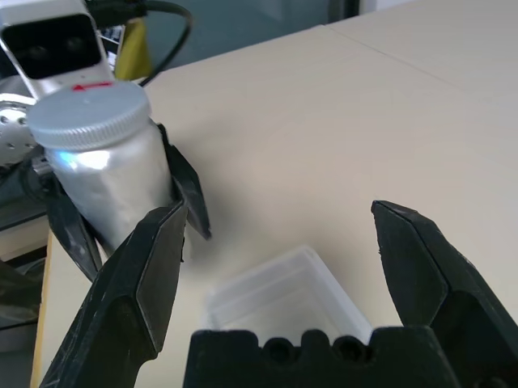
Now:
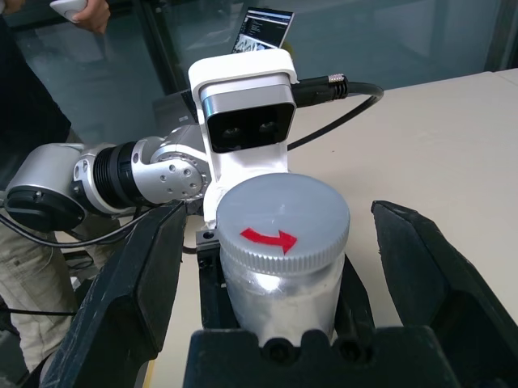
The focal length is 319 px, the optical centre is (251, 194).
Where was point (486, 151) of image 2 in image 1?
[324, 89]
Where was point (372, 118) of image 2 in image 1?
[232, 76]
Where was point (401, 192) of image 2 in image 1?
[261, 133]
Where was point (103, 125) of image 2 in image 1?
out of view
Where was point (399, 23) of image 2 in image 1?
out of view
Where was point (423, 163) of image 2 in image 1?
[277, 106]
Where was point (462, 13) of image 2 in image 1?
out of view
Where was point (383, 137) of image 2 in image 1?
[242, 91]
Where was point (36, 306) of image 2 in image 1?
out of view
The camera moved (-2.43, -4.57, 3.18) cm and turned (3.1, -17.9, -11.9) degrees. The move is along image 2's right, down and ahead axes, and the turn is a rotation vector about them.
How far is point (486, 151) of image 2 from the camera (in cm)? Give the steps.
Same point in image 1: (324, 89)
Lens distortion: too large to triangulate
Estimated depth ~ 47.2 cm
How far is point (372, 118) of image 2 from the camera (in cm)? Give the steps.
Same point in image 1: (232, 76)
Lens distortion: small
Corrected for the turn = (232, 76) rotated by (-3.1, 17.9, 11.9) degrees = (356, 100)
Shift in y = 100 - 118 = -18 px
Pixels from centre = 100 - 194 = -94 px
Depth = (focal length * move down - pixels from centre * move ahead) / shift = (319 * (-4.57) - (-94) * 3.18) / (-18) = (-1457.83 - (-298.92)) / (-18) = -1158.91 / (-18) = 64.4 cm
